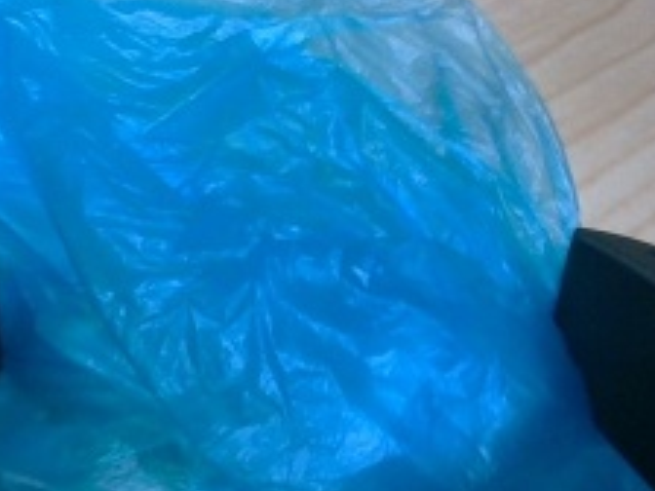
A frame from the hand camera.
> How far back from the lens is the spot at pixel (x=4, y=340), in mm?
84 mm.
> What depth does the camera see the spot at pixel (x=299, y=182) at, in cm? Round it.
10 cm.
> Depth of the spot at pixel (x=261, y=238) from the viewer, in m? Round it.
0.09 m.
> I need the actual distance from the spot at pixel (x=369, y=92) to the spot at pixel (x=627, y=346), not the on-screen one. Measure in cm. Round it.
5 cm.
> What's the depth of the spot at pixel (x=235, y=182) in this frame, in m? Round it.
0.10 m.
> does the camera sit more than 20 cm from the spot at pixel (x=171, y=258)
No.
